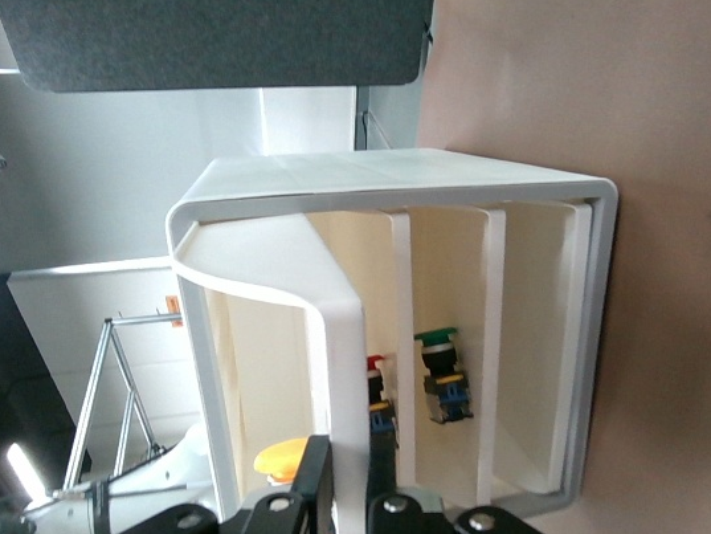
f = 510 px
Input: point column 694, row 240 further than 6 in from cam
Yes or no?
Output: Yes.
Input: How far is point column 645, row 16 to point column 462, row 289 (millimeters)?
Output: 219 mm.
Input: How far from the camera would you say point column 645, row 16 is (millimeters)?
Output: 314 mm.
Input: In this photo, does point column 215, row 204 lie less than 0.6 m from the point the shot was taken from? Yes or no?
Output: Yes.
